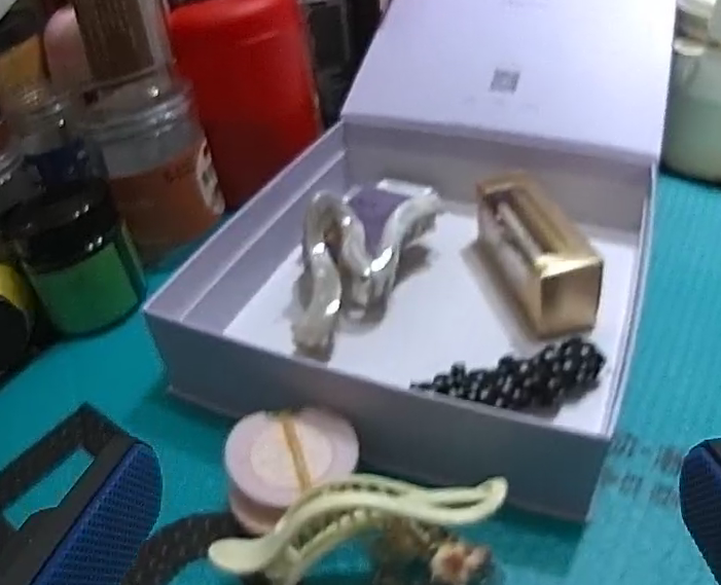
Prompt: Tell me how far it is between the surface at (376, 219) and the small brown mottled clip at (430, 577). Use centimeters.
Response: 23.9 centimeters

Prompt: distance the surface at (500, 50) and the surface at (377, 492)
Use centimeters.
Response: 33.0 centimeters

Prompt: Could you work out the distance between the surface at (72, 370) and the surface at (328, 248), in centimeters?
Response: 17.3 centimeters

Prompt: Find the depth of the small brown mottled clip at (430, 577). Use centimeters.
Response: 23.0 centimeters

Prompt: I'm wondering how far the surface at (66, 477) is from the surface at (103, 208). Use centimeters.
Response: 15.8 centimeters

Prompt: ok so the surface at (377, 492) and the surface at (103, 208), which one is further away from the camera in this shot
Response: the surface at (103, 208)

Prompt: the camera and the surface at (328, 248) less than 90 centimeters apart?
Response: yep

